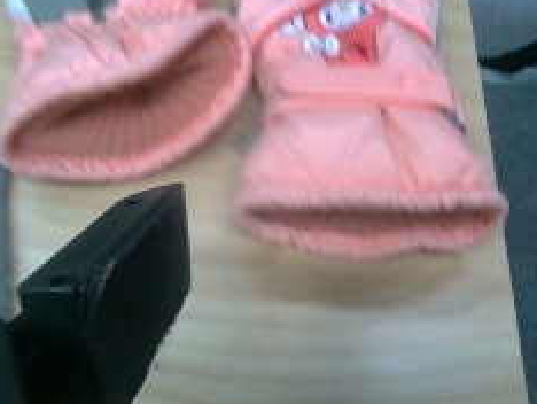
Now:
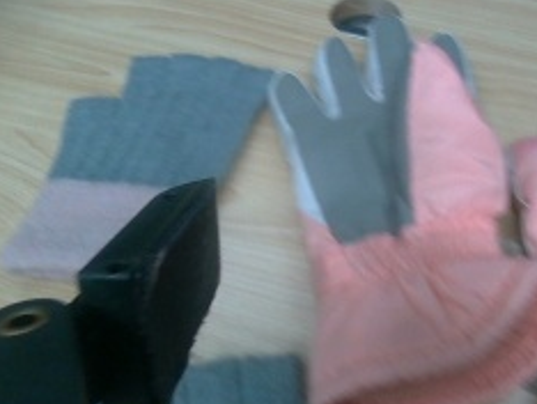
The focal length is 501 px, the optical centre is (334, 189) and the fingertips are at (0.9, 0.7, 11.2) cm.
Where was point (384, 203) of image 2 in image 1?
out of view
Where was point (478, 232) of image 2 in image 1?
[177, 7]
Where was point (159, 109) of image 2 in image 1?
out of view
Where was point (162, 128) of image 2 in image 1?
out of view
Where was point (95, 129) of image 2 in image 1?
out of view
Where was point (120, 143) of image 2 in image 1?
out of view
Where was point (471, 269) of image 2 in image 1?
[159, 24]
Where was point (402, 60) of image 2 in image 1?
out of view
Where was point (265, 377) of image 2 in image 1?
out of view
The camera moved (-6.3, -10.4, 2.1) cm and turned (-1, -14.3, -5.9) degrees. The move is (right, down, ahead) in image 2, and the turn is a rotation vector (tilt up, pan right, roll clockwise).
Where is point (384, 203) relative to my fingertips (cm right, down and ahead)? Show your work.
Same point in image 1: out of view, so can't triangulate
Depth ≈ 21.5 cm
Right of the camera = (x − centre x) × depth ÷ focal length = (384 − 334) × 21.5 ÷ 501 = 2.1 cm
Down from the camera = (y − centre y) × depth ÷ focal length = (203 − 189) × 21.5 ÷ 501 = 0.6 cm
From the fingertips = (right, down, depth) − fingertips = (2.1, 0.6, 21.5) − (0.9, 0.7, 11.2) = (1.2, -0.1, 10.3) cm
Between the fingers? no
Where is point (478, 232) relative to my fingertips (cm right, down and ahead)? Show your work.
Same point in image 1: (177, 7)
Lens distortion: small
Corrected for the turn = (177, 7) rotated by (1, 14.3, 5.9) degrees = (325, -4)
Disparity in y = -4 − 232 = -236 px
Pixels from centre = -4 − 189 = -193 px
Depth = (focal length × move down − pixels from centre × move ahead) ÷ disparity = (501 × (-10.4) − (-193) × 2.1) ÷ (-236) = (-5210.4 − (-405.3)) ÷ (-236) = -4805.1 ÷ (-236) = 20.4 cm
Right of the camera = (x − centre x) × depth ÷ focal length = (478 − 334) × 20.4 ÷ 501 = 5.9 cm
Down from the camera = (y − centre y) × depth ÷ focal length = (232 − 189) × 20.4 ÷ 501 = 1.8 cm
From the fingertips = (right, down, depth) − fingertips = (5.9, 1.8, 20.4) − (0.9, 0.7, 11.2) = (5.0, 1.1, 9.2) cm
Between the fingers? no
